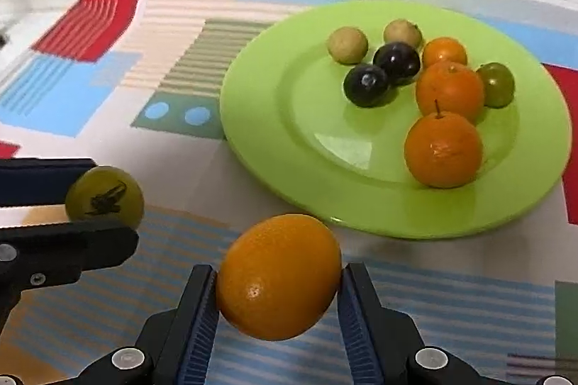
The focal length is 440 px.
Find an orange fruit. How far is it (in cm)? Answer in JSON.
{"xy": [279, 276], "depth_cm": 10.0}
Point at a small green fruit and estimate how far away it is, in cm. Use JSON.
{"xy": [496, 84], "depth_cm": 24.4}
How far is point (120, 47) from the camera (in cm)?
35.4
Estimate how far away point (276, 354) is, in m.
0.173
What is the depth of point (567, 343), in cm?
15.5
